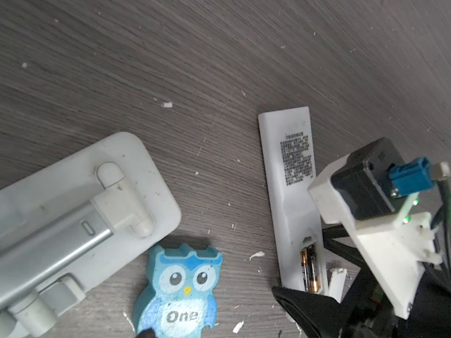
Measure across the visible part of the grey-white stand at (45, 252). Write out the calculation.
Actual size ≈ 6.8 cm
Opposite edges: (11, 184), (72, 307)
Apparent size = √((72 - 11)² + (307 - 184)²) = 137 px
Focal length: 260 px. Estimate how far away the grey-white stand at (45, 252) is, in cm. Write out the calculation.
Distance from the camera = focal length × actual size / apparent size = 260 × 6.8 / 137 = 12.9 cm
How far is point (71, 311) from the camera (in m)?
0.156
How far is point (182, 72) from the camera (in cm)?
17.8
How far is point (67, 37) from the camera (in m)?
0.141
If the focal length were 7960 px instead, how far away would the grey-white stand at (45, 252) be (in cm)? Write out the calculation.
Distance from the camera = focal length × actual size / apparent size = 7960 × 6.8 / 137 = 395.1 cm
